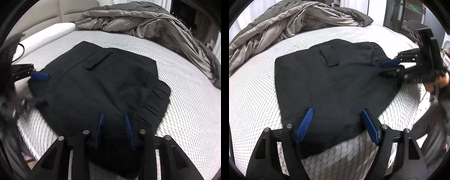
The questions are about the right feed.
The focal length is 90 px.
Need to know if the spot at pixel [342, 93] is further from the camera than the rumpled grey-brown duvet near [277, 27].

no

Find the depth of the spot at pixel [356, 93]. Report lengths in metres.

About 0.173m.

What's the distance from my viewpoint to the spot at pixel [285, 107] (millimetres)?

The camera is 151mm from the spot at pixel [285, 107].

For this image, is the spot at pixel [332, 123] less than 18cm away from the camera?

yes

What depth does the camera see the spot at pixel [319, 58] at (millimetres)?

240mm, roughly.

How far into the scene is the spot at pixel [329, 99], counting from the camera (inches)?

It's 6.5in away.

